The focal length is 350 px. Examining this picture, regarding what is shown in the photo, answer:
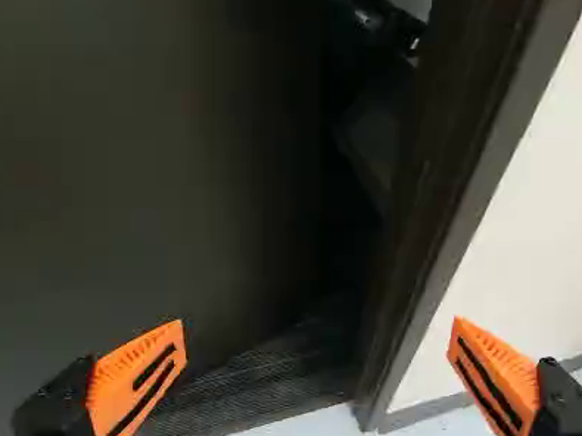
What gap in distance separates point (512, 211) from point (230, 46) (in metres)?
0.409

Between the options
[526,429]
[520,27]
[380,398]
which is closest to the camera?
[526,429]

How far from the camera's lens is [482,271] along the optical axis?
0.429 metres

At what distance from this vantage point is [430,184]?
0.353m

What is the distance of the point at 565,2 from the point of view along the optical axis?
22.6 centimetres

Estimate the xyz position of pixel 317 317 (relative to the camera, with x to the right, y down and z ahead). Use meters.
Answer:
(0.082, 0.314, 1.084)

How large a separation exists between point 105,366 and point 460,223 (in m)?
0.323

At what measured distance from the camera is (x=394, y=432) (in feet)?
2.662

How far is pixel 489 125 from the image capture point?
27.9 centimetres

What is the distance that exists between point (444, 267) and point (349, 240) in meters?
0.922

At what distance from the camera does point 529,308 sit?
53.9cm

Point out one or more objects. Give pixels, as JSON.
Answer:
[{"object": "door", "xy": [47, 145]}]

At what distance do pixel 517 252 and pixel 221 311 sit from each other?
2.111 feet

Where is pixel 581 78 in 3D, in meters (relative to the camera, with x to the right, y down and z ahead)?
(0.232, -0.111, 0.274)

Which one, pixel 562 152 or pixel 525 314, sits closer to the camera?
pixel 562 152

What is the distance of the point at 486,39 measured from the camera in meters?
0.260

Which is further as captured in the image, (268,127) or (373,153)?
(373,153)

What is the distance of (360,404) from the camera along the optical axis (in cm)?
76.8
